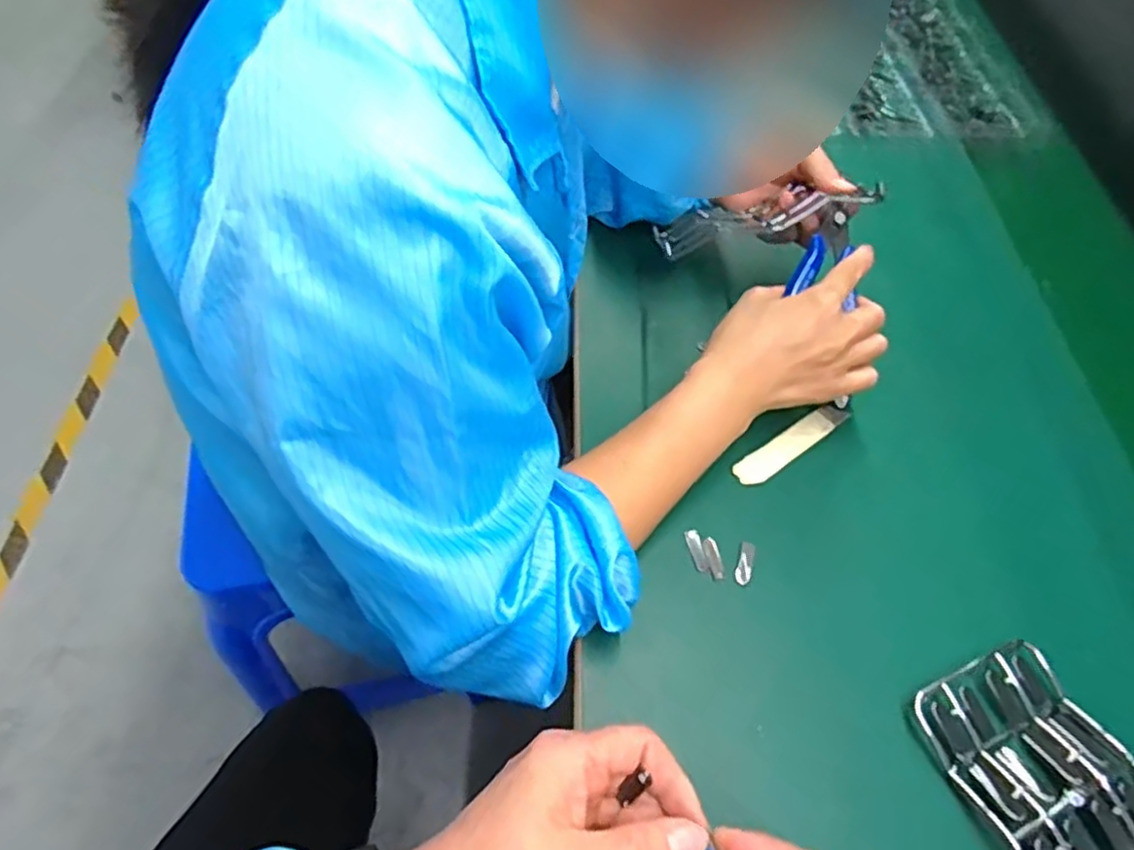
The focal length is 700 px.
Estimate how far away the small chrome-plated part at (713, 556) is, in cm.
44.0
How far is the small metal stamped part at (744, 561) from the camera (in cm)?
44.0
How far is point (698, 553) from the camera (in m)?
0.441
